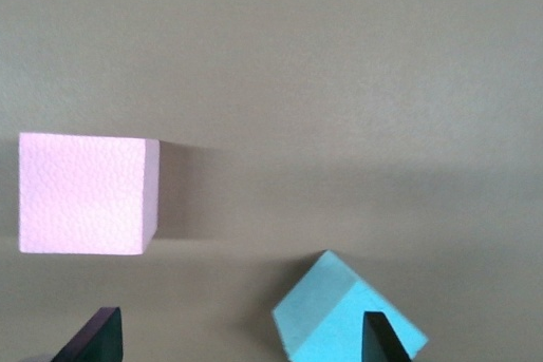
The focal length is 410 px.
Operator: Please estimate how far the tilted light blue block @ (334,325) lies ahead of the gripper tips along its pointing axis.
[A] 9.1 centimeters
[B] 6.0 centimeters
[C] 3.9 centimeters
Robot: B
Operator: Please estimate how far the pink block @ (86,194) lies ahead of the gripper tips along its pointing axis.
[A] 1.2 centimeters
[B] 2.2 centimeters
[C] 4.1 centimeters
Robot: C
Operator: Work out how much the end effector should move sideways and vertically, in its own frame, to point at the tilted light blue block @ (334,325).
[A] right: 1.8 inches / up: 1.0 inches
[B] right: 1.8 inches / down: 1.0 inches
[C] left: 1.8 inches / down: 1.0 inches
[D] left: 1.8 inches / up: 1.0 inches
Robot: B
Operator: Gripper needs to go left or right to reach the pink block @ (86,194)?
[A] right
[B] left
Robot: B
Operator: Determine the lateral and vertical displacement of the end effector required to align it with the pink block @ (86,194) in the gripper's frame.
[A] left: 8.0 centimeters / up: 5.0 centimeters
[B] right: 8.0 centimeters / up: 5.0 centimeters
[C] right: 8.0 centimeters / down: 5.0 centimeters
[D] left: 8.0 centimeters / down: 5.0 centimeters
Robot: A
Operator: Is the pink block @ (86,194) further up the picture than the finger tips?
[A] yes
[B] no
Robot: A
